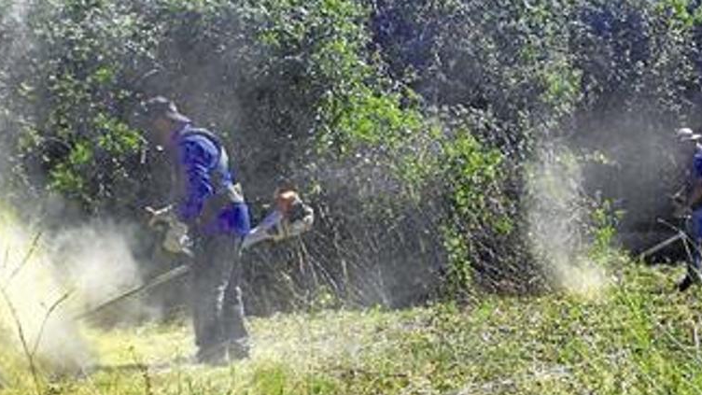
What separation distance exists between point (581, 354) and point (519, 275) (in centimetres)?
692

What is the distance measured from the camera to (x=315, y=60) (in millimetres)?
11894

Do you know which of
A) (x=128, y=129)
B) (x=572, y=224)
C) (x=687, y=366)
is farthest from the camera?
(x=572, y=224)

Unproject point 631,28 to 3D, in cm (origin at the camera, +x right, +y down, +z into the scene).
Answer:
(403, -243, 1766)

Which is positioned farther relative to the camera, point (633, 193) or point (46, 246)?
point (633, 193)

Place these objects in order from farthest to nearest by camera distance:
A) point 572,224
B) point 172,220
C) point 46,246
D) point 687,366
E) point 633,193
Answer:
1. point 633,193
2. point 572,224
3. point 46,246
4. point 172,220
5. point 687,366

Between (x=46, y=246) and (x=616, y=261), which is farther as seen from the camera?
(x=616, y=261)

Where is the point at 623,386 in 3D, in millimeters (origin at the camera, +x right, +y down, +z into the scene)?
(1112, 771, 5036)

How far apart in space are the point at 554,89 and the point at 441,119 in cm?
243

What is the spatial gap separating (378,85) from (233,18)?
6.19 feet

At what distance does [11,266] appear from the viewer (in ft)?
26.5

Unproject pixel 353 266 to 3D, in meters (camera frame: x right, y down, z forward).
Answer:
(0.02, 0.66, 11.81)

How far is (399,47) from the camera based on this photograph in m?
14.5

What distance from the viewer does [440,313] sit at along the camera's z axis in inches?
409

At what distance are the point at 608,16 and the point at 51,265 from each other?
10841 mm

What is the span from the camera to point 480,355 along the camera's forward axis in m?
7.03

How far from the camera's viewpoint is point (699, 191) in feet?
38.6

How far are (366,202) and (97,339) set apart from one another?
3.58 metres

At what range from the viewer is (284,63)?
38.7ft

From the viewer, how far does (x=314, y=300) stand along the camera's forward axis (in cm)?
961

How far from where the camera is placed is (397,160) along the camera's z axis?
12.1 metres

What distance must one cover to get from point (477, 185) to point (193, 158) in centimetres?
526

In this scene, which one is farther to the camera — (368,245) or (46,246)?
(368,245)
